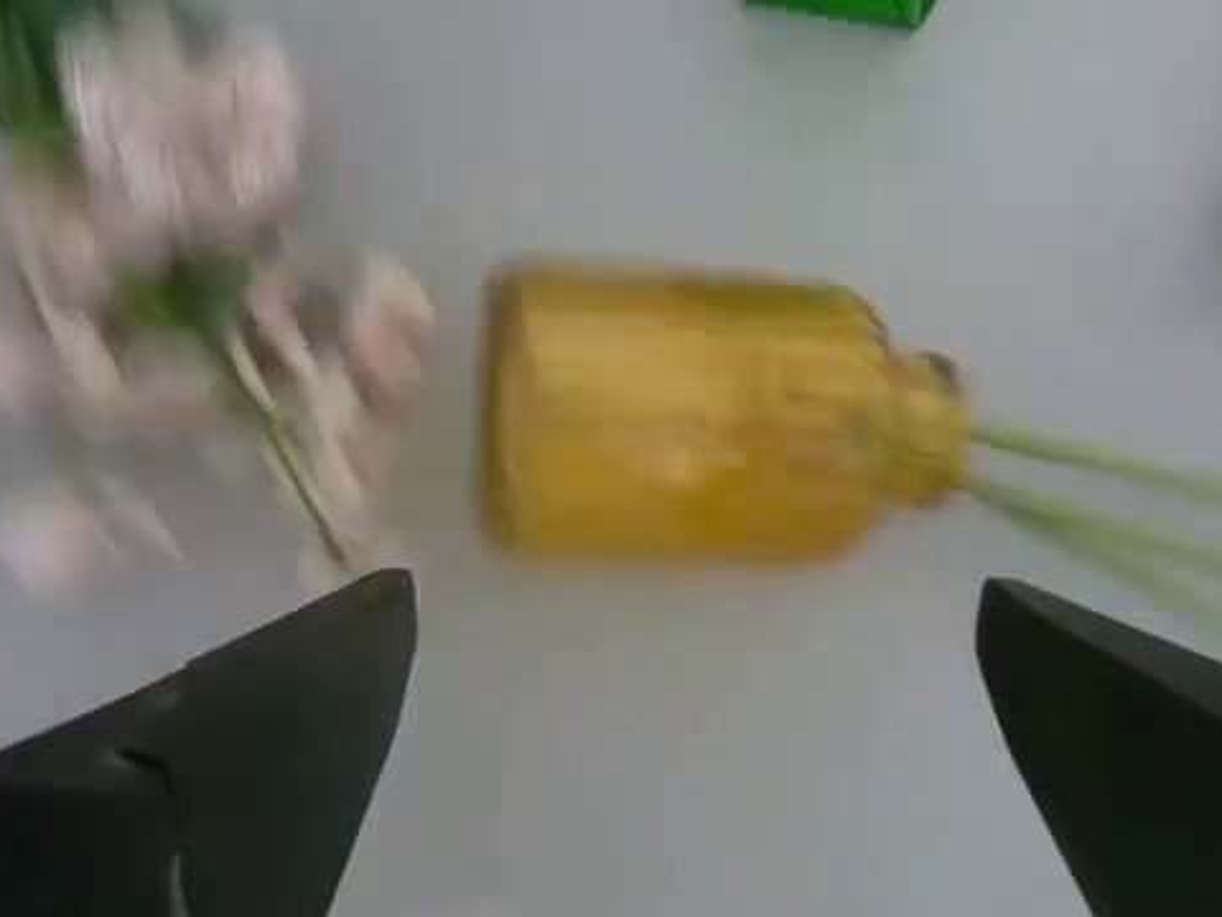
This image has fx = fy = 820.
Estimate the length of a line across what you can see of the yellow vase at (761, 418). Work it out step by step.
Actual span: about 9.6 cm
Edges: (484, 408), (965, 426)
Span in pixels = sqrt((965 - 484)^2 + (426 - 408)^2) = 481 px
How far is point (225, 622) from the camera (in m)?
0.180
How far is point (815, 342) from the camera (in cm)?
15.3
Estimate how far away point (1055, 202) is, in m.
0.226
